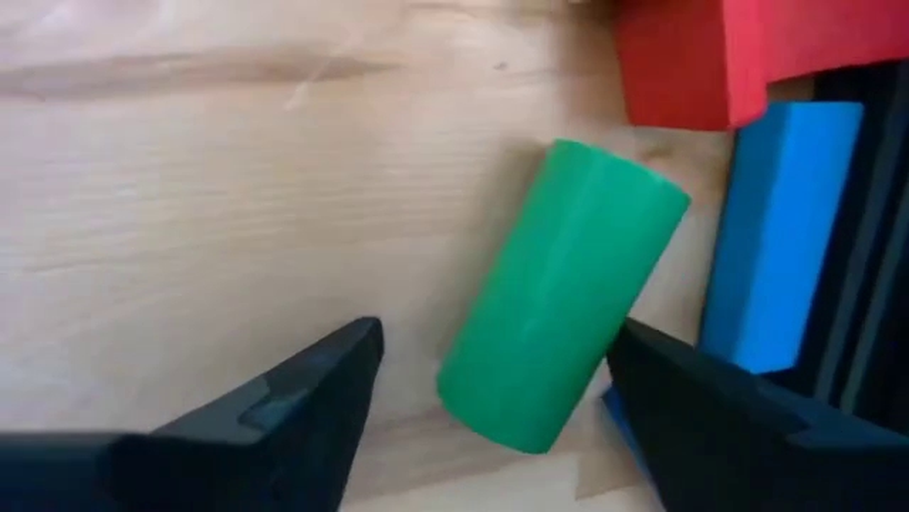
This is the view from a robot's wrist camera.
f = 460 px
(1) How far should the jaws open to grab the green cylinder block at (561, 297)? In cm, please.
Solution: 2.7 centimetres
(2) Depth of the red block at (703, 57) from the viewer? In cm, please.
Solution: 8.1 centimetres
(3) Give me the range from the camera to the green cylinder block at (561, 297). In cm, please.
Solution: 8.3 centimetres
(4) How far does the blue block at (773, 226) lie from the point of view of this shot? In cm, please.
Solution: 10.6 centimetres
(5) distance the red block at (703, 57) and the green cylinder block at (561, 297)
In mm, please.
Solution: 49 millimetres
